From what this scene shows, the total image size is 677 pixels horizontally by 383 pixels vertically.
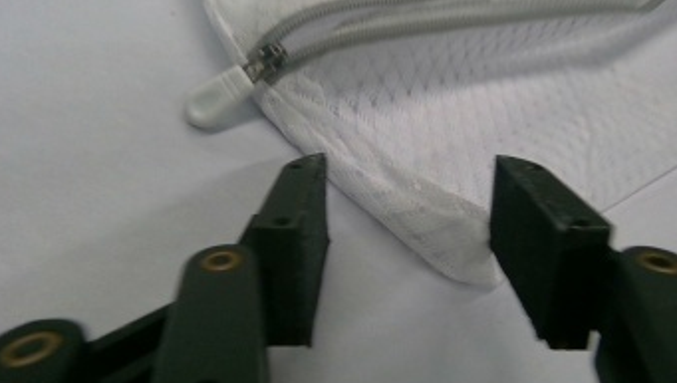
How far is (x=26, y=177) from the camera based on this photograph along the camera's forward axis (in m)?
0.12

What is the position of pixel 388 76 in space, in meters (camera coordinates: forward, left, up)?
(0.141, -0.016, 0.038)

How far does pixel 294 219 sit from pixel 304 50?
7.4cm

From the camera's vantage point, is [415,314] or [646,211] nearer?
[415,314]

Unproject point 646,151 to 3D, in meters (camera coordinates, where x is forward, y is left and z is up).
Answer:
(0.164, -0.124, 0.016)

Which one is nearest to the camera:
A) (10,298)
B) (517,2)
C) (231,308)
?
(231,308)

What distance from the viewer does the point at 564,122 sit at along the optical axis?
16.0cm

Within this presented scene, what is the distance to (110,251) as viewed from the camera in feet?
0.37

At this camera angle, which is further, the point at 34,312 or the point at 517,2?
the point at 517,2

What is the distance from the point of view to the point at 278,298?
0.254 ft

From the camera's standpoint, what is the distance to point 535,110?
0.524 feet

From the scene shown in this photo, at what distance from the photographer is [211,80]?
118 millimetres

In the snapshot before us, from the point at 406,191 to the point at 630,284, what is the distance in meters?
0.07

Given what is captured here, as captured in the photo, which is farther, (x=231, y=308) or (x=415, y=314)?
(x=415, y=314)

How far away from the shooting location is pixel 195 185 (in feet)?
0.41

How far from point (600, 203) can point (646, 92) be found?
0.219 ft

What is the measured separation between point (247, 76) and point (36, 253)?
69 mm

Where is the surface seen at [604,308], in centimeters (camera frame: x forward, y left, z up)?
(7.0, -4.5, -2.0)

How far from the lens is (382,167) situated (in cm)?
12.3

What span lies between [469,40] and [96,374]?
0.15 meters

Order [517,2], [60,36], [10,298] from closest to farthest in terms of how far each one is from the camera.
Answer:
[10,298], [60,36], [517,2]

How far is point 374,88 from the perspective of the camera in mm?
138

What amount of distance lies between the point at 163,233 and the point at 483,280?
0.09 meters
